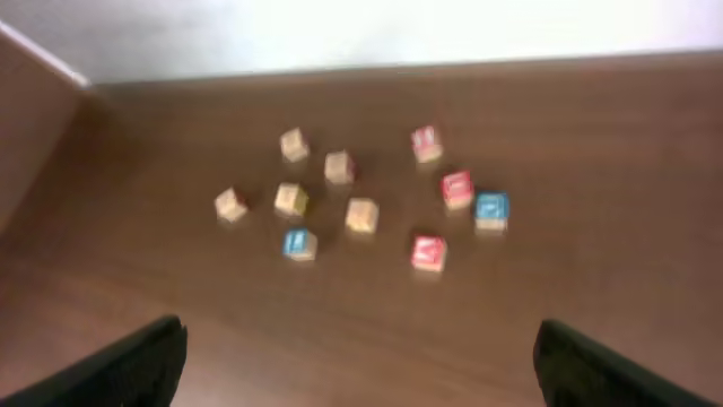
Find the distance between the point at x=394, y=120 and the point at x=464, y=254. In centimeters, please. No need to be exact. Roughly 22 cm
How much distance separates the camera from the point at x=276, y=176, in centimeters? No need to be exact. Roughly 57 cm
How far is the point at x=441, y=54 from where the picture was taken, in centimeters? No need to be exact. Roughly 52 cm
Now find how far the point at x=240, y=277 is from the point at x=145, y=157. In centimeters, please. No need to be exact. Roughly 37 cm
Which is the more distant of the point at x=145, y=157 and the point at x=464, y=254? The point at x=145, y=157
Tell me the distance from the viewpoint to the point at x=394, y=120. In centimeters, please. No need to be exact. Roughly 53 cm
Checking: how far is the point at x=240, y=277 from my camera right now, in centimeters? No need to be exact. Roughly 51 cm
